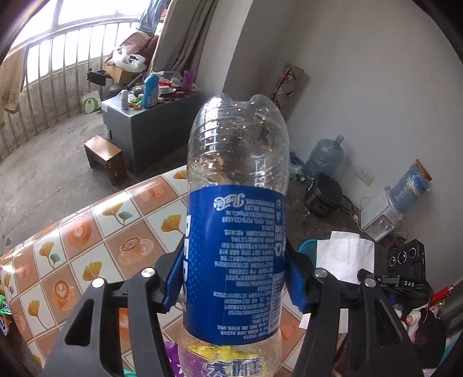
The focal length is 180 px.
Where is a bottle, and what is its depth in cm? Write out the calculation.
Pixel: (238, 144)
Edge pixels: (185, 234), (285, 238)
Size in pixels = √((285 − 185)² + (238 − 234)²) = 100 px
True size ≈ 5.1 cm
Distance = focal length × true size / size in pixels = 180 × 5.1 / 100 = 9.2 cm
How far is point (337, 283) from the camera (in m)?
0.063
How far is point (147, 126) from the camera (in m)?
0.822
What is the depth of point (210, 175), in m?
0.085
